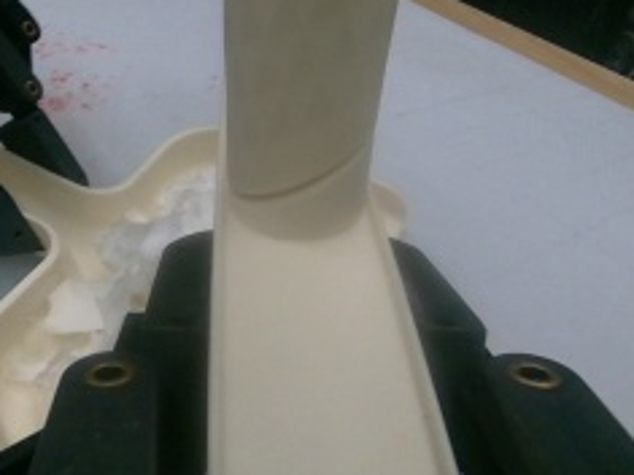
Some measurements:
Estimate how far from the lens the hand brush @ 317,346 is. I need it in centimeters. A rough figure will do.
8 cm

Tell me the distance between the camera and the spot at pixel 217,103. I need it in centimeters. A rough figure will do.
34 cm

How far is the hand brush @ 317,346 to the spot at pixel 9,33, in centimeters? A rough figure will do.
19 cm

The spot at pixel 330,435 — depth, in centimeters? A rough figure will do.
7 cm

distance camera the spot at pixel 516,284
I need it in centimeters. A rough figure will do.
26 cm

